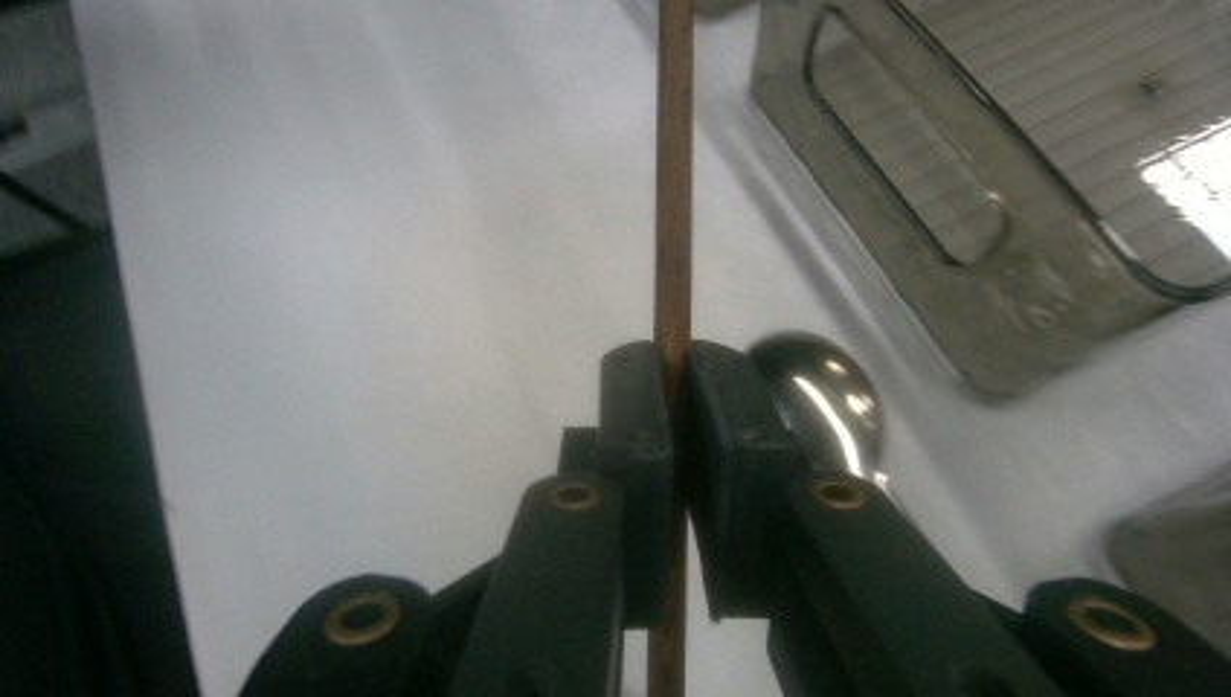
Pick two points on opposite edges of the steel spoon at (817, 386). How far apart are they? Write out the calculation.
Physical size ≈ 5.0 cm
Edges: (785, 336), (875, 475)
Size in the image = sqrt((875 - 785)^2 + (475 - 336)^2) = 166 px
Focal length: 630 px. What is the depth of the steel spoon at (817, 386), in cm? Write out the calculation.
Depth = focal length * physical size / size in the image = 630 * 5.0 / 166 = 19.0 cm
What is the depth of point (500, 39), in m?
0.262
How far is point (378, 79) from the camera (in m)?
0.257
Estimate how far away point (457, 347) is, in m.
0.209
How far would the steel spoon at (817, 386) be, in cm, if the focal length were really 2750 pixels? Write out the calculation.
Depth = focal length * physical size / size in the image = 2750 * 5.0 / 166 = 82.8 cm
